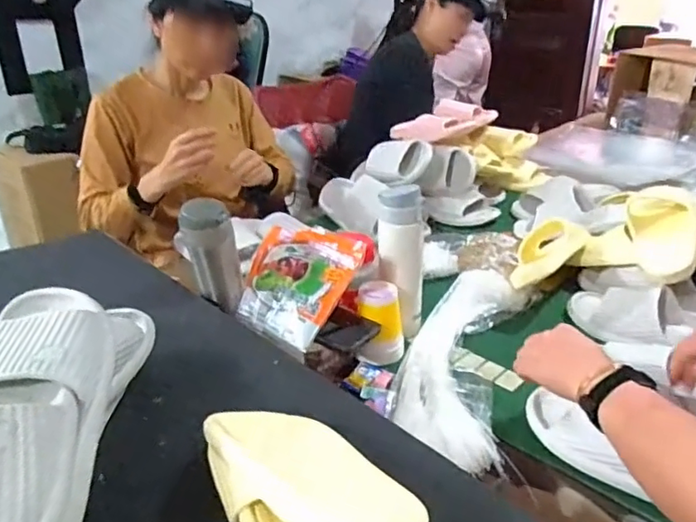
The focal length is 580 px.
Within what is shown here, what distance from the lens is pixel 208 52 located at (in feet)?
4.02

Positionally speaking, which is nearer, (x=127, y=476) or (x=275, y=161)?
(x=127, y=476)

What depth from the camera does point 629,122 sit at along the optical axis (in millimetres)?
1943

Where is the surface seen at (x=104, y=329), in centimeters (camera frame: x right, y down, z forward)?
(-21.2, 5.9, 50.4)

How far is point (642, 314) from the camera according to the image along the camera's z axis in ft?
2.75

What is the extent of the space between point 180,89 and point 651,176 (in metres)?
1.16

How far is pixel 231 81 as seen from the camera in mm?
1347

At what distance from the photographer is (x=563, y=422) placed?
2.159 feet

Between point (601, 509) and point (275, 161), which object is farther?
point (275, 161)

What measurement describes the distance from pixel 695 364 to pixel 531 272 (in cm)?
31.7

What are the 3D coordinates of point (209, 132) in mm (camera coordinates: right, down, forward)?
(-254, -236, 1062)

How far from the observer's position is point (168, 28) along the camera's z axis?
114.5cm

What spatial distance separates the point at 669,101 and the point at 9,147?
8.300 ft

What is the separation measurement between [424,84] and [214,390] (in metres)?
1.57

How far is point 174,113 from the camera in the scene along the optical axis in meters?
1.20

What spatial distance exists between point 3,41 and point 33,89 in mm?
222

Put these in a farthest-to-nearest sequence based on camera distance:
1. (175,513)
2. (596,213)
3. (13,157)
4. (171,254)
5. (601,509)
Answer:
(13,157) > (171,254) > (596,213) > (601,509) > (175,513)

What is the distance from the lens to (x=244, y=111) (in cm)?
136.7

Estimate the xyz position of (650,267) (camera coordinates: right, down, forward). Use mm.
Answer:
(461, 9, 882)

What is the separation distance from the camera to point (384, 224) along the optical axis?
813 millimetres

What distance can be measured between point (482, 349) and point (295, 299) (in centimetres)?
30.4

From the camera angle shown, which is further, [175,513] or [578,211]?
[578,211]

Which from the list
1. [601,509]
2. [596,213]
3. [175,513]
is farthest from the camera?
[596,213]
